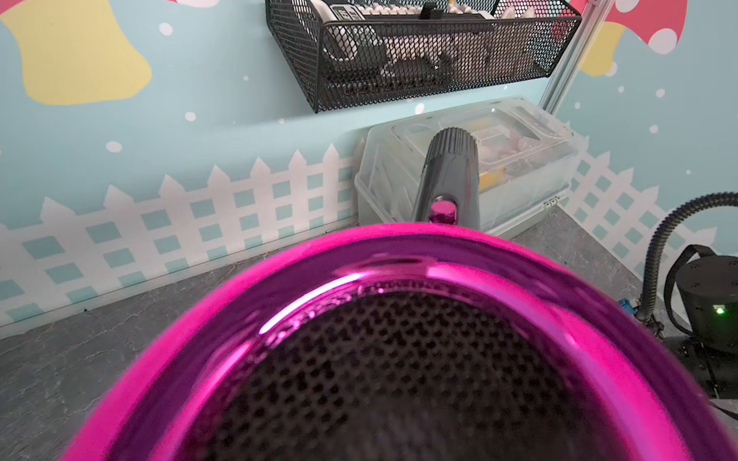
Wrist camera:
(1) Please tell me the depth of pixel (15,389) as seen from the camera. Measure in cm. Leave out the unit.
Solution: 44.7
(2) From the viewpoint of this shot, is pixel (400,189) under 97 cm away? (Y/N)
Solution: Y.
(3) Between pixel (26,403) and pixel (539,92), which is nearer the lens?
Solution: pixel (26,403)
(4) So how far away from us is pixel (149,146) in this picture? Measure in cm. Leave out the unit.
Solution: 45.1
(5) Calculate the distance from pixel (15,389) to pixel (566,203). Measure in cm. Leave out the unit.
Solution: 104.9
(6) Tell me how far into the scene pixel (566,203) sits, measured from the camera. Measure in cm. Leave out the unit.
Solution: 82.9
